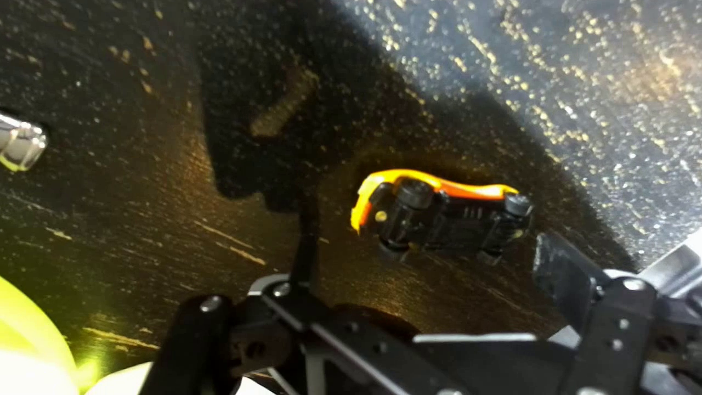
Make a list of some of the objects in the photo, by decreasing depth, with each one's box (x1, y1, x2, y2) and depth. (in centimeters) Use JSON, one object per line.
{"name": "yellow-green object", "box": [0, 278, 77, 394], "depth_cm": 14.3}
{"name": "orange toy car", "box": [351, 169, 533, 264], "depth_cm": 14.1}
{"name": "silver metal cylinder", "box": [0, 113, 48, 171], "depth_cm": 12.1}

